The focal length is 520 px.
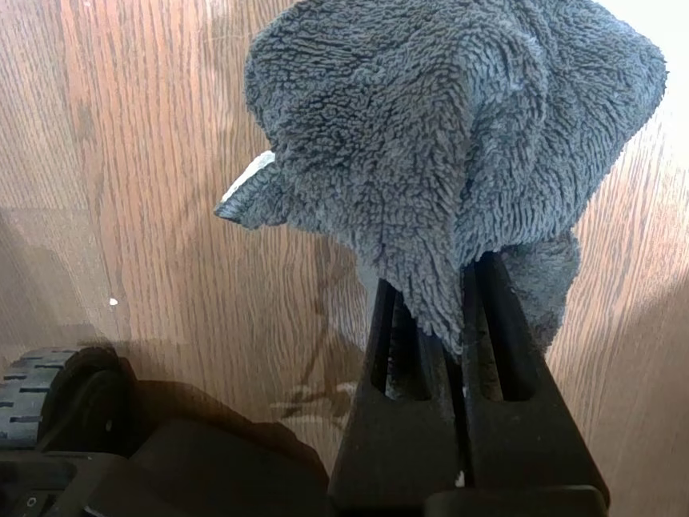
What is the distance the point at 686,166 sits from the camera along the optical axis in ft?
1.41

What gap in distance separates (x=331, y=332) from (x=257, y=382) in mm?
103

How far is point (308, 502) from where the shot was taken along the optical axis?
1.714 feet

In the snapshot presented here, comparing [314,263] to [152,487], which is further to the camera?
[314,263]

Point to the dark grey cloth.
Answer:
(443, 113)

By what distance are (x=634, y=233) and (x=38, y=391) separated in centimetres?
54.3

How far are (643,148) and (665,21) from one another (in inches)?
4.05

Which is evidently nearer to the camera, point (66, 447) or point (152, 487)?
point (152, 487)

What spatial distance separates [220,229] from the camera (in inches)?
19.13

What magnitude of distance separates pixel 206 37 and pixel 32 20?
0.452 ft

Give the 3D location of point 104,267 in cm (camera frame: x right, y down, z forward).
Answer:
(-23.1, 0.8, 51.3)

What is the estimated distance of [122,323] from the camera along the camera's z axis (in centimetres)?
53.8

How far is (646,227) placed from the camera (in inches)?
17.87

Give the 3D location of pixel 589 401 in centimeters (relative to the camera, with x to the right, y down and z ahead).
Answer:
(26.7, 15.7, 53.8)

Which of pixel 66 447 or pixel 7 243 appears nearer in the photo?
pixel 66 447

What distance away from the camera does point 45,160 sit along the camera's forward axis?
474mm

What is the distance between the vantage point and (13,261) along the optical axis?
0.52 metres

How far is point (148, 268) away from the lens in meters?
0.51
